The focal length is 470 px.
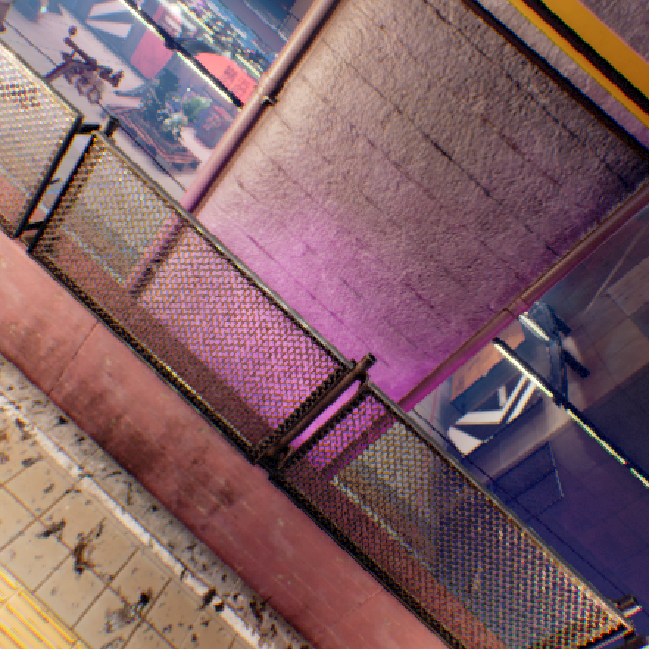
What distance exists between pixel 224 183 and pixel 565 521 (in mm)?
16113

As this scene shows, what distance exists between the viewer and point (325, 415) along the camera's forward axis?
5.49 meters

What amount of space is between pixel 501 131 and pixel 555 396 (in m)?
10.4

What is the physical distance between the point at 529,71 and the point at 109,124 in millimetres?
3330

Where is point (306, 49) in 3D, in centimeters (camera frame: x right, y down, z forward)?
(-18, -282, 452)

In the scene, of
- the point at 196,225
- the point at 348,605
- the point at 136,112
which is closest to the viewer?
the point at 196,225

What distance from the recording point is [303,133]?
14.4 ft

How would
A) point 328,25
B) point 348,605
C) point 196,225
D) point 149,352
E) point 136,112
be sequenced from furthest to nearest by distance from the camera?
point 136,112, point 328,25, point 348,605, point 149,352, point 196,225

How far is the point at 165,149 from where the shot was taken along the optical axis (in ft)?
70.0

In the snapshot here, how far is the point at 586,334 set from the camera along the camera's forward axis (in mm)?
17073

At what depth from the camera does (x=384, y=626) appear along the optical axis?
13.2 feet

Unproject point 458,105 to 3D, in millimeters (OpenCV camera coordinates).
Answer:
(1183, -1939, 3890)

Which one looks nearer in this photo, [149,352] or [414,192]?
[149,352]

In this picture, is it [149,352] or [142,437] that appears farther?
[142,437]

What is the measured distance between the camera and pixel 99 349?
153 inches

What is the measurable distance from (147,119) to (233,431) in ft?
72.8

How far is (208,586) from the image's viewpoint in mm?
4136

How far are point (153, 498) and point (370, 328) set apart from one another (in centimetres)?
247

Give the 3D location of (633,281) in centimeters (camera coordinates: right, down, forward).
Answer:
(1150, -164, 1685)

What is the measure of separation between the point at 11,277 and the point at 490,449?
1646cm

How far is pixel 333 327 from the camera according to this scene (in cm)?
505

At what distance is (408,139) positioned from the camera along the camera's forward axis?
13.5ft

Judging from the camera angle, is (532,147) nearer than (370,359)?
No
